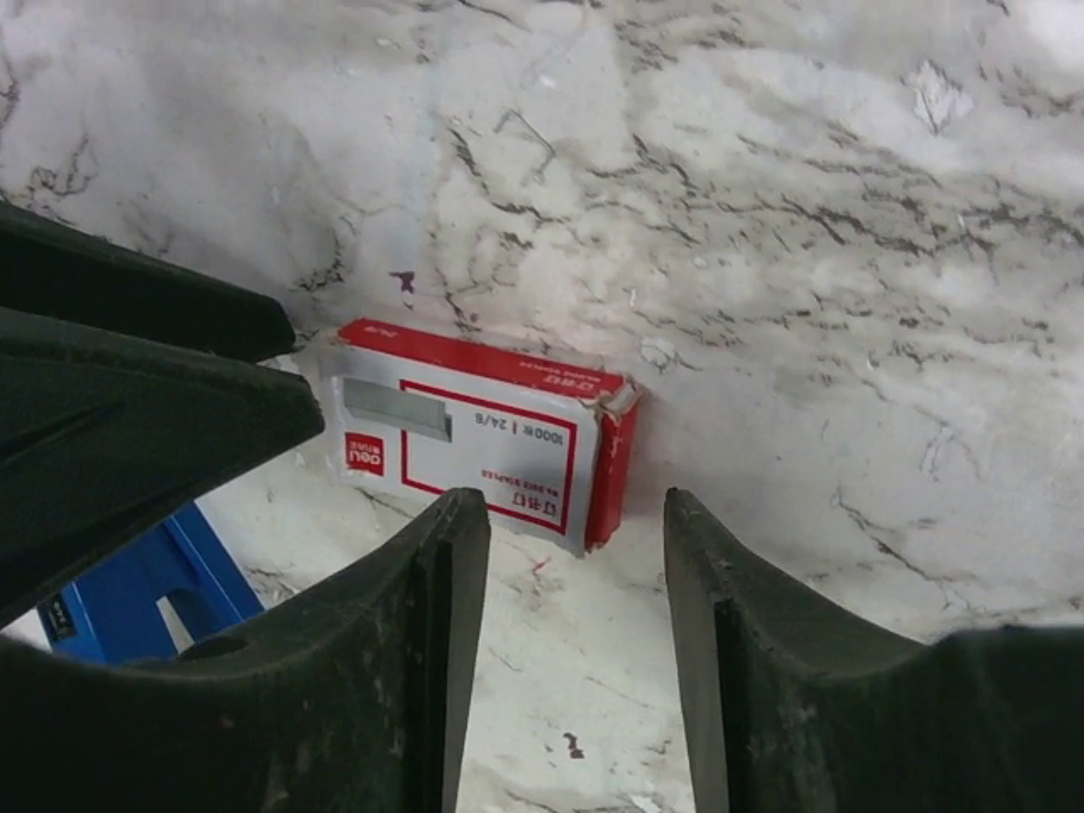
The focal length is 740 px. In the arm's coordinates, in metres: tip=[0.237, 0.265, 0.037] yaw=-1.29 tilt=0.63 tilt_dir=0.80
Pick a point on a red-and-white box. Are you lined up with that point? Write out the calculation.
Red-and-white box: pixel (458, 414)
Where the gripper would land if lowered straight down: (584, 491)
Offset right in the image ~ -0.028 m
Offset up in the image ~ 0.013 m
Image right, in the arm's axes = (cos(yaw), sin(yaw)) = (cos(-1.29), sin(-1.29)) = (0.277, -0.961)
Image up, in the arm's axes = (-sin(yaw), cos(yaw)) = (0.961, 0.277)
Move = offset right * image right + offset up * image up = -0.028 * (0.277, -0.961) + 0.013 * (0.961, 0.277) = (0.005, 0.031) m
Target = tip + move = (0.237, 0.265) + (0.005, 0.031) = (0.242, 0.296) m
Length of the move = sqrt(0.005**2 + 0.031**2) = 0.031 m
Lined up (within 0.02 m)? 0.031 >= 0.02, so no
